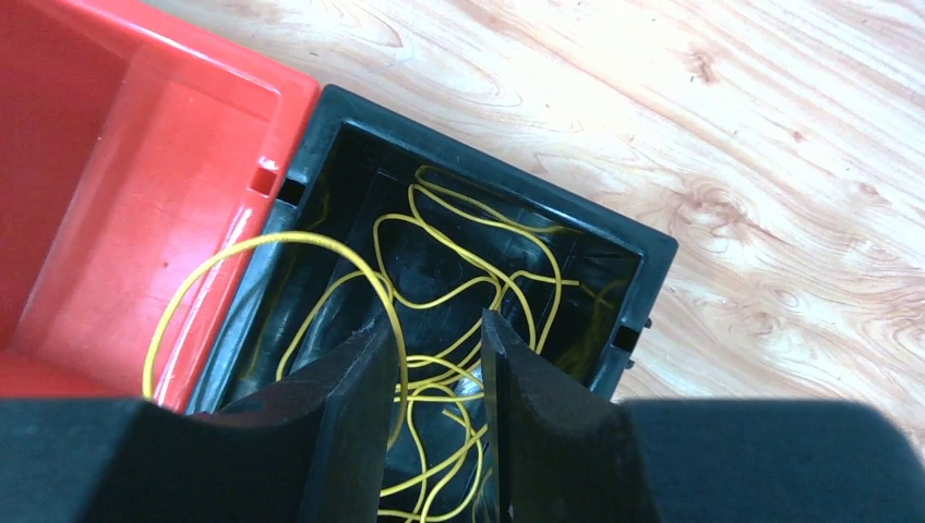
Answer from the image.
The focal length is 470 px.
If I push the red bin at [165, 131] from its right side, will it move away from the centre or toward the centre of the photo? away from the centre
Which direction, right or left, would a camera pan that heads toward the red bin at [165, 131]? left
